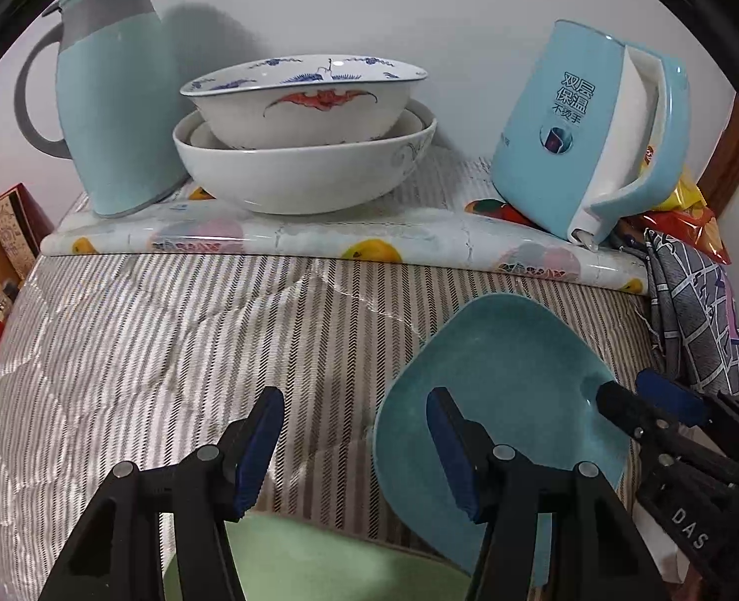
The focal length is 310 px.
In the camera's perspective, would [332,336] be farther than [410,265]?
No

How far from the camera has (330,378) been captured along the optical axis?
0.512 feet

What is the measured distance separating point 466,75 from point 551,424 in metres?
0.330

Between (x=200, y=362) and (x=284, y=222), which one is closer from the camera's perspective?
(x=200, y=362)

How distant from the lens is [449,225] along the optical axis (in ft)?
0.653

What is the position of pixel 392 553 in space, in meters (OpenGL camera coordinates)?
(0.010, -0.094, -0.085)

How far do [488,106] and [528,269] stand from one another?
215 millimetres

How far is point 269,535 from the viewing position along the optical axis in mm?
84

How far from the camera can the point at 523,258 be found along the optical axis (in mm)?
193

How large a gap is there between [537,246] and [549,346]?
0.076 meters

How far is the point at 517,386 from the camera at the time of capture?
0.156 metres

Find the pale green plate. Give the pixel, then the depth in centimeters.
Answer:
[321, 567], 8.0 centimeters

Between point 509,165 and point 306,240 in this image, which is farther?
point 509,165

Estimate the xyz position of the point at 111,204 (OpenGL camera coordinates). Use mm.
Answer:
(-236, 94, -196)

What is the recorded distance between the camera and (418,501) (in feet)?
0.365

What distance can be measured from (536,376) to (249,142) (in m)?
0.218

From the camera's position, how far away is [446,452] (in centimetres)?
9.0

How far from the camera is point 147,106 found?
162mm
